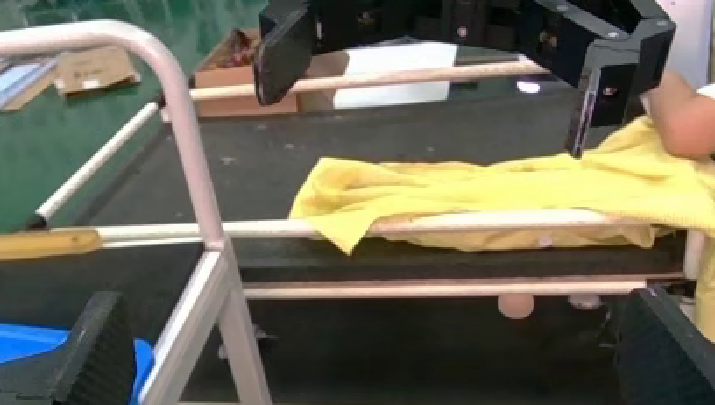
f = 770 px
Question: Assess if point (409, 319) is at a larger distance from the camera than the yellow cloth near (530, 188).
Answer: Yep.

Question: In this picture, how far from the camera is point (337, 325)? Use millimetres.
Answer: ~1766 millimetres.

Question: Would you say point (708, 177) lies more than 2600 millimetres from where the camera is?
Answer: Nope.

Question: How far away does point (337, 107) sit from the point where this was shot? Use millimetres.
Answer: ~1848 millimetres.

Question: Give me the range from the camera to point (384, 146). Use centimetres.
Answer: ~162.2 centimetres.

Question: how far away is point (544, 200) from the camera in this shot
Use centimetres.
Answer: ~120.9 centimetres.

